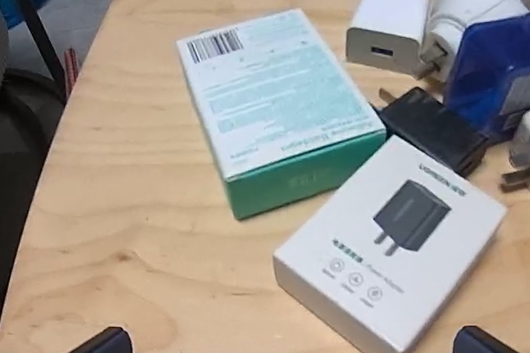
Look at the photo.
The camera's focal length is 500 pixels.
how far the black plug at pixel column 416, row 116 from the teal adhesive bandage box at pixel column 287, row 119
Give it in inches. 2.4 inches.
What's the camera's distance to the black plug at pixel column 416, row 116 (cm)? 22.4 centimeters.
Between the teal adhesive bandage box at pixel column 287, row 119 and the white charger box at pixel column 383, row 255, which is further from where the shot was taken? The teal adhesive bandage box.
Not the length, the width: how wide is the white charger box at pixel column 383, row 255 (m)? 0.058 meters.
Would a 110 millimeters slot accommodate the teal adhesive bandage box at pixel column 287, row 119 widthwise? Yes.
